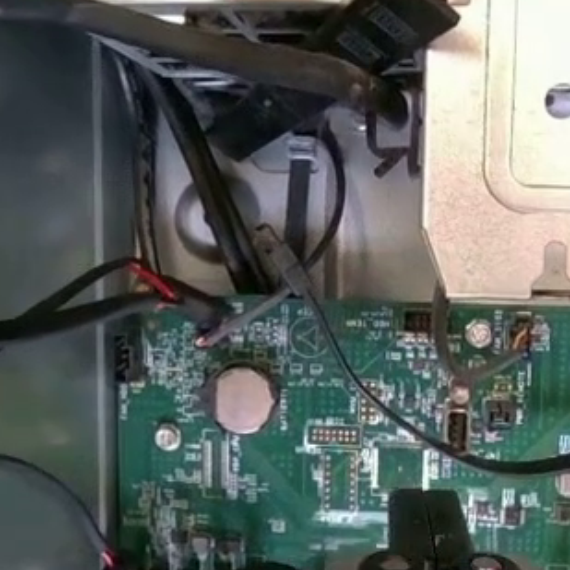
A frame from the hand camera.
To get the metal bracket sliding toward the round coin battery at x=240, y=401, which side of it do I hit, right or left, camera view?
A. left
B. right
B
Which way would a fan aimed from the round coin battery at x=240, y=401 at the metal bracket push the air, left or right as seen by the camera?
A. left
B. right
B
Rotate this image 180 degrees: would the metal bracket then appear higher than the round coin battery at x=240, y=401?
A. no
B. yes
A
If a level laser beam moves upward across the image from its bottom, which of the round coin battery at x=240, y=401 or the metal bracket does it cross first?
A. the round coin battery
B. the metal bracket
A
